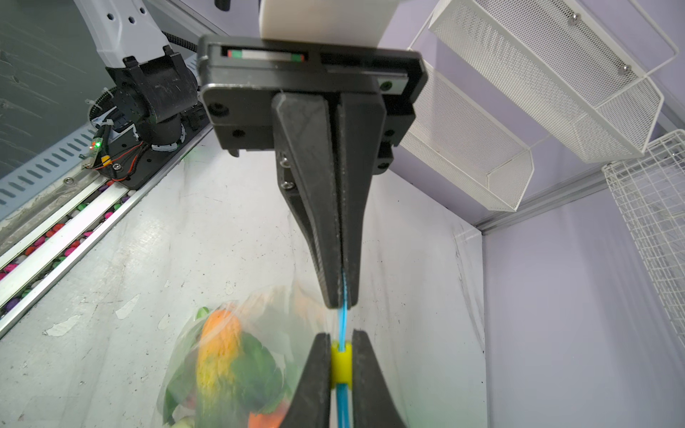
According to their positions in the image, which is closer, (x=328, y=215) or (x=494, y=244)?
(x=328, y=215)

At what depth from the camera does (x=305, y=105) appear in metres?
0.094

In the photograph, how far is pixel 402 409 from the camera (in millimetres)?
398

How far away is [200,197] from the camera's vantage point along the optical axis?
1.317 ft

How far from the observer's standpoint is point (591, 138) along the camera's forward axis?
0.337 meters

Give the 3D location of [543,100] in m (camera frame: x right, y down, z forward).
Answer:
(0.281, -0.136, 0.327)

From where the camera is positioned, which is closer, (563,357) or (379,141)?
(379,141)

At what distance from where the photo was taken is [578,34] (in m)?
0.358

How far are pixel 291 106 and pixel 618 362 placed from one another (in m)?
0.594

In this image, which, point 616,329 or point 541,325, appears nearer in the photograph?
point 616,329

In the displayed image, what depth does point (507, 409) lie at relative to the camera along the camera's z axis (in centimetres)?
46.2

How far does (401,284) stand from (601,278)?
0.360m

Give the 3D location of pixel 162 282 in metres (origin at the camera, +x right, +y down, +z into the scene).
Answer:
(-0.244, 0.098, 0.332)

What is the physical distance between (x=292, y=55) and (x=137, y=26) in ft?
0.985

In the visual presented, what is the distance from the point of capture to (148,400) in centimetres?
28.0

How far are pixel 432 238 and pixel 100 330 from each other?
611 millimetres

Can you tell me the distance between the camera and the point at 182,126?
1.379 feet

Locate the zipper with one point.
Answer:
(343, 322)
